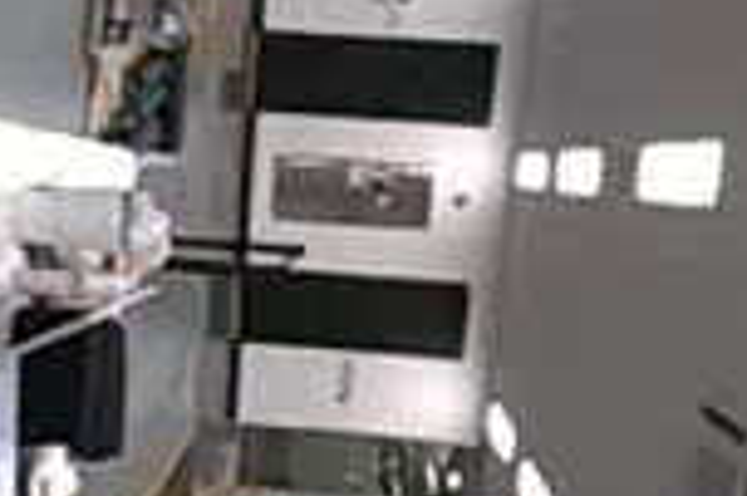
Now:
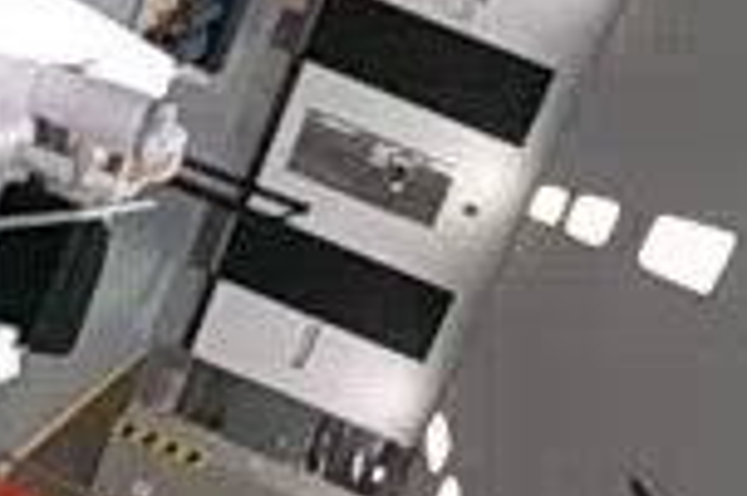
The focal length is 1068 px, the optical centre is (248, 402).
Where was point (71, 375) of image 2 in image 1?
[130, 475]
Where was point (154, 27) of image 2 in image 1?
[107, 127]
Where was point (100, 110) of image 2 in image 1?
[79, 217]
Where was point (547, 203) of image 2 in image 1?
[531, 170]
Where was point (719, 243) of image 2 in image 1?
[710, 154]
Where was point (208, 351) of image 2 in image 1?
[252, 413]
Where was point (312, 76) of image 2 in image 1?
[268, 124]
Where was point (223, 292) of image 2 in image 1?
[249, 353]
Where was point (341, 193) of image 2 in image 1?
[332, 225]
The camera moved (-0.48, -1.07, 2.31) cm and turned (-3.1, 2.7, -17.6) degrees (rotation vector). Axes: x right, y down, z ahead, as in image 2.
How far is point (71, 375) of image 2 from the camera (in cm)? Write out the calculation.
Match in image 1: (130, 475)
Lens distortion: small
Corrected for the turn = (130, 475) rotated by (3.1, -2.7, 17.6) degrees = (72, 371)
Parallax in y = 371 − 375 = -4 px, too small to triangulate
Estimated depth ≈ 631.9 cm
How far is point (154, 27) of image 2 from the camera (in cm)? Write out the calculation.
Match in image 1: (107, 127)
Lens distortion: small
Corrected for the turn = (107, 127) rotated by (3.1, -2.7, 17.6) degrees = (154, 25)
Parallax in y = 25 − 27 = -2 px, too small to triangulate
Estimated depth ≈ 450.4 cm
